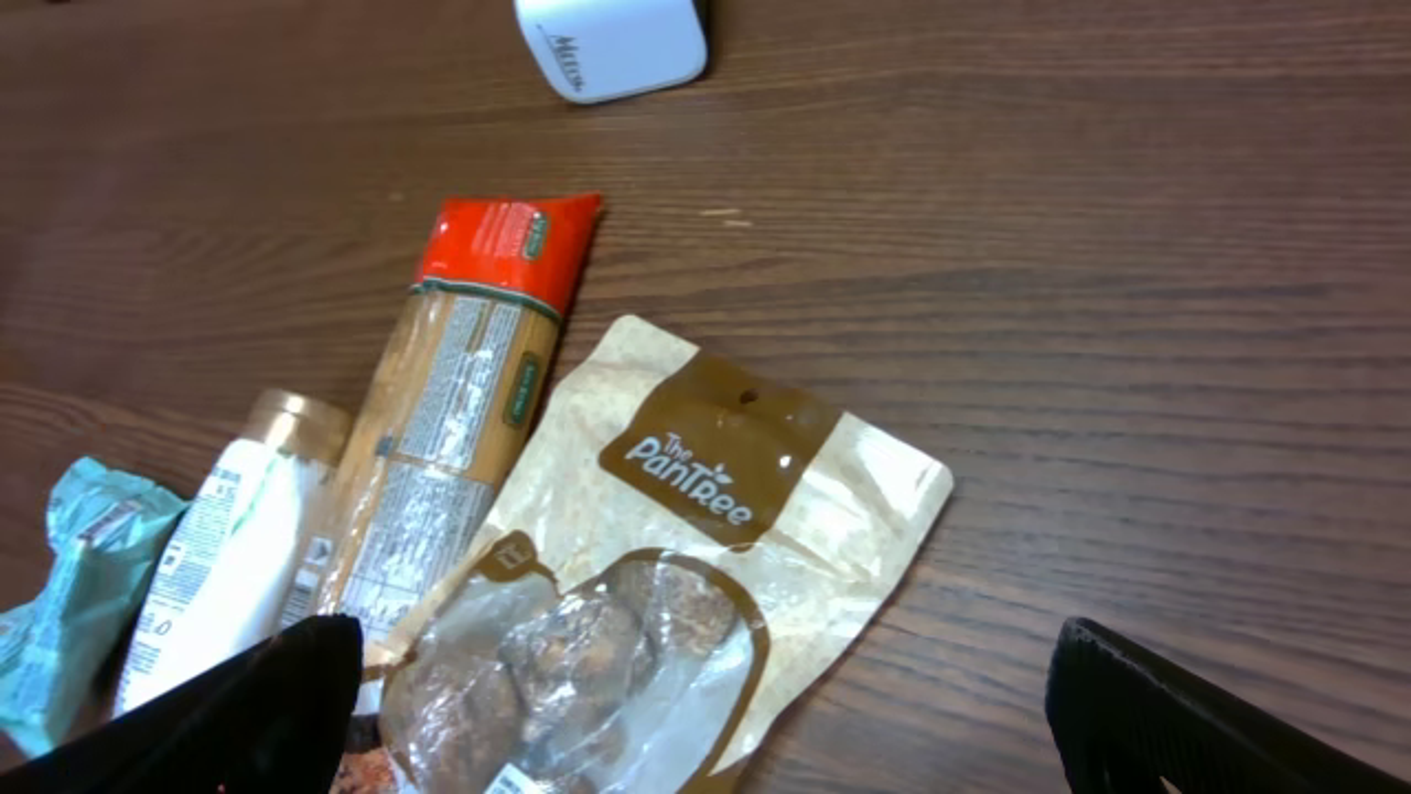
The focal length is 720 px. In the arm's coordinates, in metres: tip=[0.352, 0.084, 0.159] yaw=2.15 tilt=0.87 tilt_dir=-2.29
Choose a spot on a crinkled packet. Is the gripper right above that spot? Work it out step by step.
Crinkled packet: at (677, 572)
Spot straight below the gripper: (850, 681)
Gap right in the picture ≈ -0.053 m
Gap up in the picture ≈ 0.034 m
Picture right, in the arm's axes = (cos(yaw), sin(yaw)) = (cos(2.15), sin(2.15)) = (-0.547, 0.837)
Picture up, in the arm's axes = (-sin(yaw), cos(yaw)) = (-0.837, -0.547)
Move = gap right * picture right + gap up * picture up = -0.053 * (-0.547, 0.837) + 0.034 * (-0.837, -0.547) = (0.001, -0.063) m
Goal = tip + move = (0.352, 0.084) + (0.001, -0.063) = (0.353, 0.021) m
Length of the move = sqrt(0.001^2 + (-0.063)^2) = 0.063 m
Lined up (within 0.02 m)? 0.063 >= 0.02, so no
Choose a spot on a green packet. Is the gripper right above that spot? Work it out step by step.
Green packet: at (111, 517)
Spot straight below the gripper: (850, 681)
Gap right in the picture ≈ -0.351 m
Gap up in the picture ≈ 0.072 m
Picture right, in the arm's axes = (cos(yaw), sin(yaw)) = (cos(2.15), sin(2.15)) = (-0.547, 0.837)
Picture up, in the arm's axes = (-sin(yaw), cos(yaw)) = (-0.837, -0.547)
Move = gap right * picture right + gap up * picture up = -0.351 * (-0.547, 0.837) + 0.072 * (-0.837, -0.547) = (0.132, -0.333) m
Goal = tip + move = (0.352, 0.084) + (0.132, -0.333) = (0.484, -0.249) m
Length of the move = sqrt(0.132^2 + (-0.333)^2) = 0.358 m
Lined up (within 0.02 m)? 0.358 >= 0.02, so no
